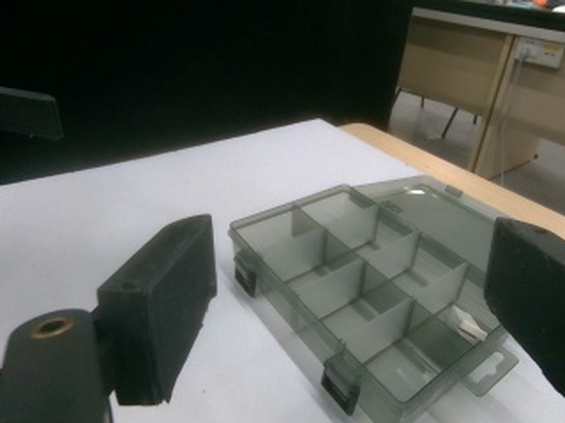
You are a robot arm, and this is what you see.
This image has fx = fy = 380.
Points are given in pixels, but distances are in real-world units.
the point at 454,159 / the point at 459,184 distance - 1.78 metres.
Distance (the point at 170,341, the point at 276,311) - 0.24 metres.
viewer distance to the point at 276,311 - 0.30 metres.
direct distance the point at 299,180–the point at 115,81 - 0.47 metres.
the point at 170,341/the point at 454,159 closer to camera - The point at 170,341.
